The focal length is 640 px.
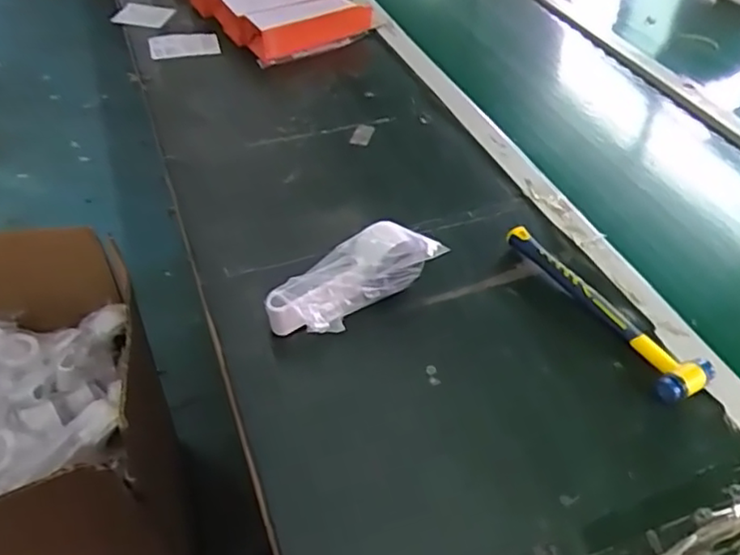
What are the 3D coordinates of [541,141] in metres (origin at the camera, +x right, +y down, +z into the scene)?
(0.278, -0.221, 1.032)

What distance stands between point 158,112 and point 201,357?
67.8 centimetres

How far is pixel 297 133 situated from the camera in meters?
0.87

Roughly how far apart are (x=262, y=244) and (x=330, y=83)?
346 millimetres

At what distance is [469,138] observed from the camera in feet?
2.91

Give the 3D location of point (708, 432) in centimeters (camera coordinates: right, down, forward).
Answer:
(29.2, 13.4, 54.9)

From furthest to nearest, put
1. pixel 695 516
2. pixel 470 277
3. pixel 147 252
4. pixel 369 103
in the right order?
1. pixel 147 252
2. pixel 369 103
3. pixel 470 277
4. pixel 695 516

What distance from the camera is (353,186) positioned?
0.81 metres

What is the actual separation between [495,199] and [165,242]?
1359mm

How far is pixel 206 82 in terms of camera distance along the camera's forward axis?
976 millimetres

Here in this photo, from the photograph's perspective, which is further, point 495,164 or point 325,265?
point 495,164

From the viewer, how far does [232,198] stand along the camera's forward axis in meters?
0.78

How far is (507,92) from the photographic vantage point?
3.737 feet

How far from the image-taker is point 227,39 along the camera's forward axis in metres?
1.05

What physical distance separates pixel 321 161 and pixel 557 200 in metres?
0.30

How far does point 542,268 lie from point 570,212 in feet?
0.39

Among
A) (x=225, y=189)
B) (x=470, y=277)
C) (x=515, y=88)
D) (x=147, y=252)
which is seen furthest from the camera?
(x=147, y=252)

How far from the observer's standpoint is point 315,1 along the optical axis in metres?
1.06

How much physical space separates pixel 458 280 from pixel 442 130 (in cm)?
30.7

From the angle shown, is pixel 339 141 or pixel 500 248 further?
pixel 339 141

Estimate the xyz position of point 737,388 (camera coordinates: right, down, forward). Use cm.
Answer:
(33.4, 10.1, 57.7)

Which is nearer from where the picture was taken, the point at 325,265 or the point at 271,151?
the point at 325,265

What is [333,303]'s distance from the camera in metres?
0.62
